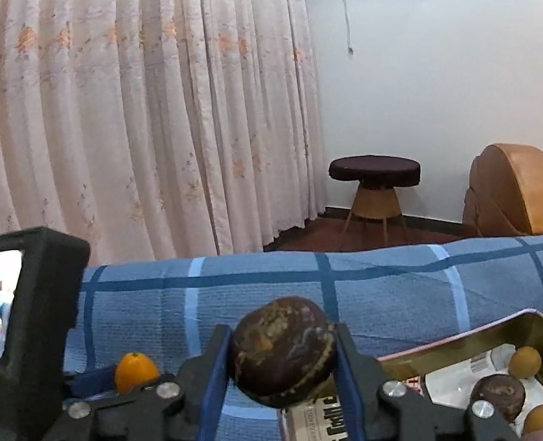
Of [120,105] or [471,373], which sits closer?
[471,373]

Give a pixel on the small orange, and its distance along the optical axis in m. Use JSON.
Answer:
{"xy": [135, 371], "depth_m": 0.173}

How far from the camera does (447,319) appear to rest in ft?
0.639

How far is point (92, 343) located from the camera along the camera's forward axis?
8.53 inches

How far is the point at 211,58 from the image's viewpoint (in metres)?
1.333

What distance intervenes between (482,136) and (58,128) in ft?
8.251

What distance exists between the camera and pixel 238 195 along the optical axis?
1671 millimetres

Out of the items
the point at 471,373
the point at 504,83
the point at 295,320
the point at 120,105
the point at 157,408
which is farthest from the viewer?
the point at 504,83

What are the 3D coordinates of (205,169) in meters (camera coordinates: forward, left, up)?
(1.420, 0.314, 0.249)

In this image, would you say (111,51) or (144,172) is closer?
(111,51)

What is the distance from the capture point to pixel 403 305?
8.11 inches

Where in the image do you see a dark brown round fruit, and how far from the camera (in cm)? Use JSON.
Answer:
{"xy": [283, 358], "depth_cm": 9.1}

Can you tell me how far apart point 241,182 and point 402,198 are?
1410 millimetres

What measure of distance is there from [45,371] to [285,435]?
105 mm

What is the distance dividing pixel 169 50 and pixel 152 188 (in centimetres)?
59.0

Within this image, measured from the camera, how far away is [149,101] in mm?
1122

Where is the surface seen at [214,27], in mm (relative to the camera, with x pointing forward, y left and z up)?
(1309, 291, 994)

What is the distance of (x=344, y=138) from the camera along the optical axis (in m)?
2.415

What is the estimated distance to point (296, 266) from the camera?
0.236 meters
